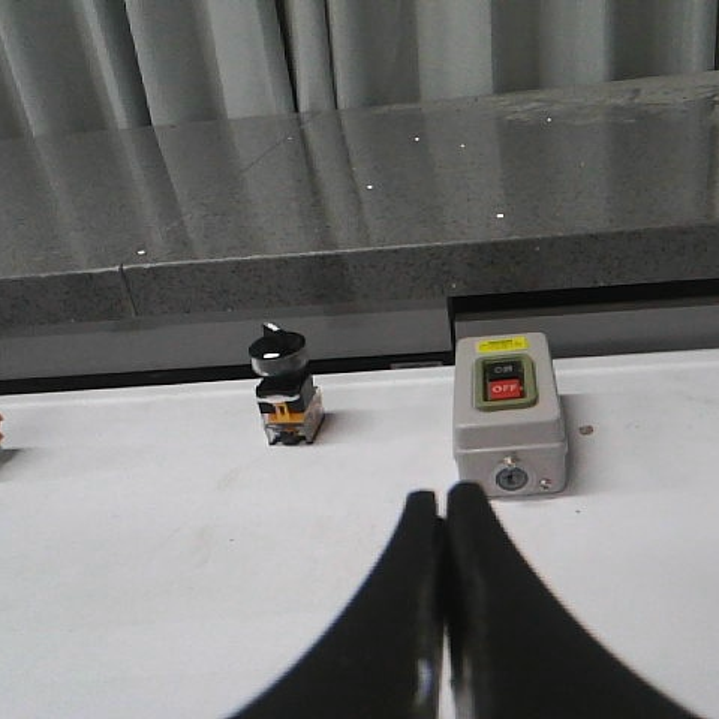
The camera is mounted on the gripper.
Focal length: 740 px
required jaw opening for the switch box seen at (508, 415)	5.4 centimetres
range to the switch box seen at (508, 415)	37.7 centimetres
